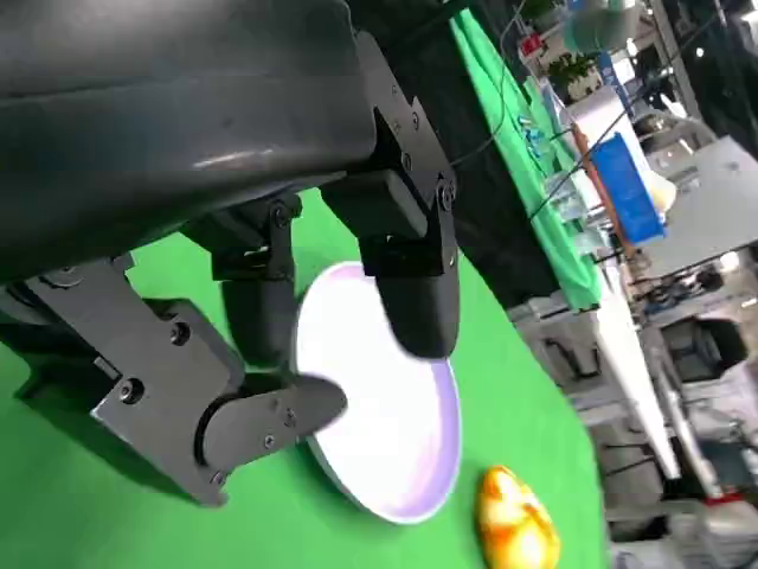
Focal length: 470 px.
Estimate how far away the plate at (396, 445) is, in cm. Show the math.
True size ≈ 19.7 cm
Edge pixels: (356, 261), (402, 524)
Apparent size = √((402 - 356)² + (524 - 261)²) = 267 px
Depth = focal length · true size / apparent size = 470 · 19.7 / 267 = 34.7 cm
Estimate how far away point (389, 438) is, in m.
0.363
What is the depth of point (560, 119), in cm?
141.1
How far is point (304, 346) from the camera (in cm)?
31.9
